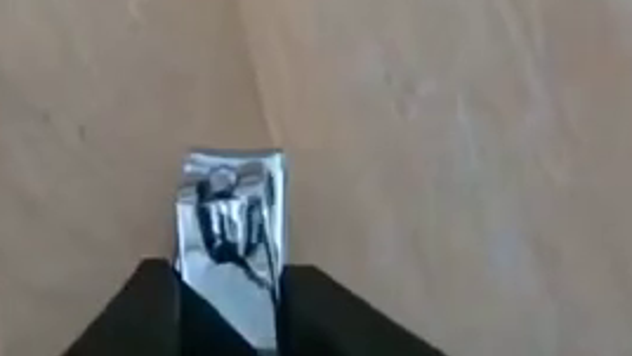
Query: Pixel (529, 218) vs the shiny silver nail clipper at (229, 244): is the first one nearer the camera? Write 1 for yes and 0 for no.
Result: 0
